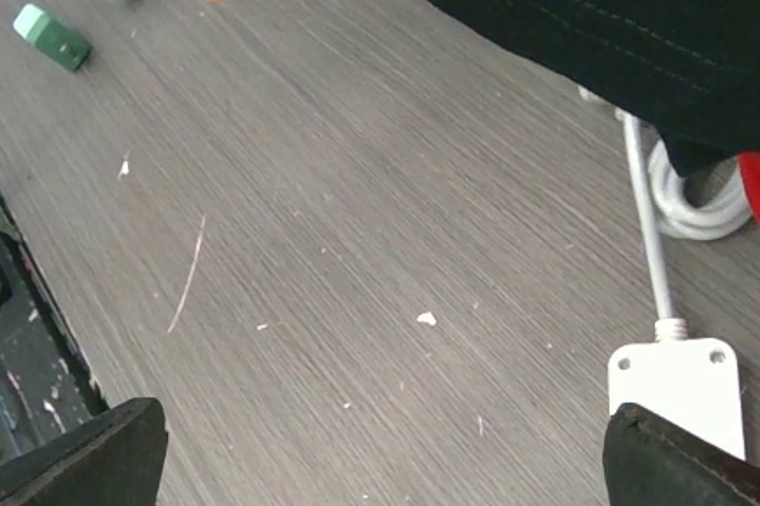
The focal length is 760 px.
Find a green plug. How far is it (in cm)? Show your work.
Pixel: (44, 32)
Edge pixels: (17, 15), (84, 59)
Apparent span = √((84 − 17)² + (59 − 15)²) = 80 px
Actual span ≈ 6.1 cm
Depth = focal length × actual span ÷ apparent span = 760 × 6.1 ÷ 80 = 58.0 cm
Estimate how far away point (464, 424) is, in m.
0.371
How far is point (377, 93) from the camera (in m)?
0.455
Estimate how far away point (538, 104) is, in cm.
40.3
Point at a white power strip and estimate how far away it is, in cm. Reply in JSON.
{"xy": [673, 379], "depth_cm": 31.7}
